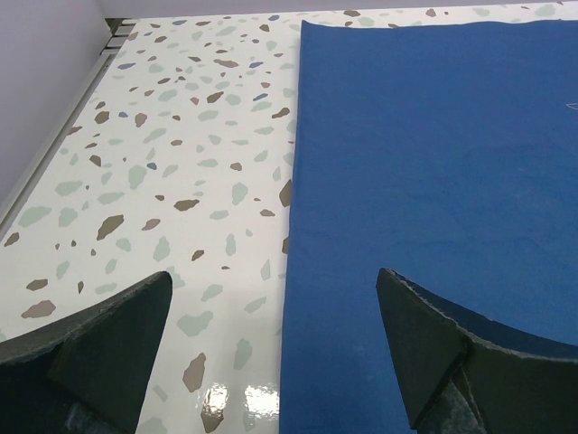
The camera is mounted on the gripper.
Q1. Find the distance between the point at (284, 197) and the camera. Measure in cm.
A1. 26.9 centimetres

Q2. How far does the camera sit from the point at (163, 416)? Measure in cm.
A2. 18.7 centimetres

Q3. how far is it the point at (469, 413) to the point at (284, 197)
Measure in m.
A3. 0.207 metres

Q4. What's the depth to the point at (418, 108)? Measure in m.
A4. 0.312 metres

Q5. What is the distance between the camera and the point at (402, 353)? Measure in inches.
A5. 4.7 inches

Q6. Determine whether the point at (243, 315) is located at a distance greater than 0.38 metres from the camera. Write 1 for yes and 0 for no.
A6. 0

